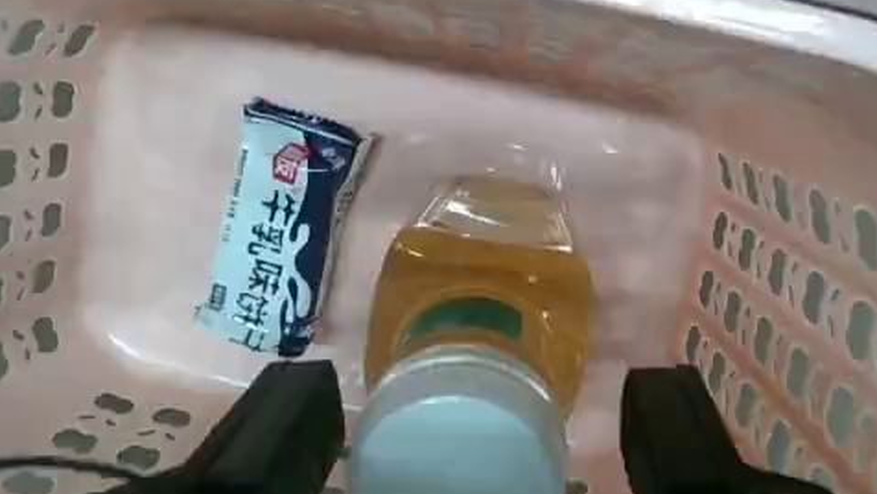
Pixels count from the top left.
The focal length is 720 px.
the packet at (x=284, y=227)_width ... 4 cm
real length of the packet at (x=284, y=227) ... 9 cm
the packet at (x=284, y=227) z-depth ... 26 cm
